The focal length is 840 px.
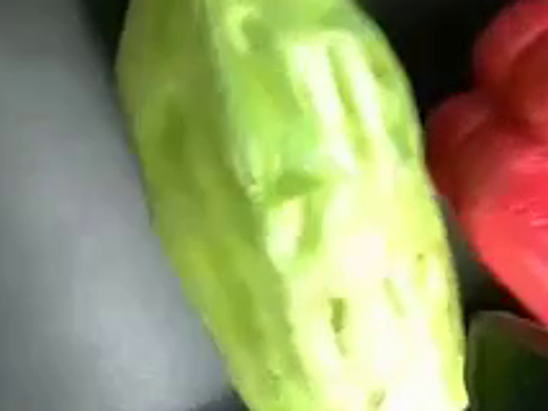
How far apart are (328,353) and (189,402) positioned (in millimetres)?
73

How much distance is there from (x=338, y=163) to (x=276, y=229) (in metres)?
0.014

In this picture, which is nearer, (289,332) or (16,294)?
(289,332)

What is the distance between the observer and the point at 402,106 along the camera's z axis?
0.142 m

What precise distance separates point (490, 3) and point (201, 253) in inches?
3.48

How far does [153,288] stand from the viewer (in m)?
0.186

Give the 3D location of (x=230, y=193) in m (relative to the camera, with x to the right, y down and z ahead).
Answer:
(-0.007, -0.002, 0.128)

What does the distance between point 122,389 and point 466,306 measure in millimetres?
88

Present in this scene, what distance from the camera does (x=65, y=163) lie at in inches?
6.46

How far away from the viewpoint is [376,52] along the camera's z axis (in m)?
0.136

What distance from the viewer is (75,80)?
15.8cm

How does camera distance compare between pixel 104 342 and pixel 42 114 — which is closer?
pixel 42 114

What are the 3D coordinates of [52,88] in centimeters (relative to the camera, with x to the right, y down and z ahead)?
(-4.3, -2.2, 15.6)

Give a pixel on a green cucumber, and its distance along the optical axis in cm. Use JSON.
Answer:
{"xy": [294, 232], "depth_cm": 13.0}

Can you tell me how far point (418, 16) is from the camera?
17.9cm

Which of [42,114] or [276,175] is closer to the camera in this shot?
[276,175]

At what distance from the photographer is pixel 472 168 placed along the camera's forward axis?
16.5cm

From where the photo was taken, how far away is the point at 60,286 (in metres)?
0.177
